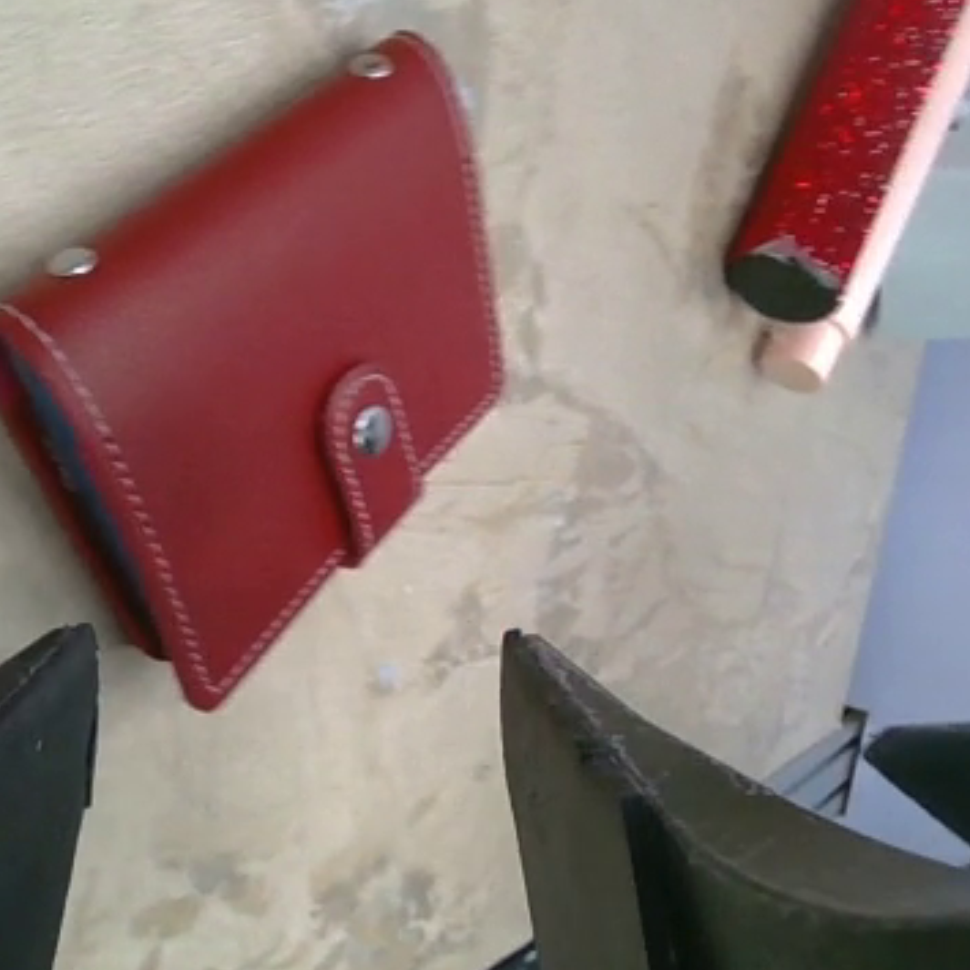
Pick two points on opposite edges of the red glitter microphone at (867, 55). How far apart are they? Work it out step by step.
Actual size ≈ 3.9 cm
Opposite edges: (832, 39), (931, 85)
Apparent size = √((931 - 832)² + (85 - 39)²) = 109 px
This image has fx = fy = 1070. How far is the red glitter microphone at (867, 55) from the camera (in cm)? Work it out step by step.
Depth = focal length · actual size / apparent size = 1070 · 3.9 / 109 = 38.3 cm
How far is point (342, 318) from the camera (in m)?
0.186
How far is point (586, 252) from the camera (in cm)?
29.0
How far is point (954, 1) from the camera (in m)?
0.385
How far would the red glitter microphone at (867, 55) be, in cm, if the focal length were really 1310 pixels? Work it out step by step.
Depth = focal length · actual size / apparent size = 1310 · 3.9 / 109 = 46.9 cm
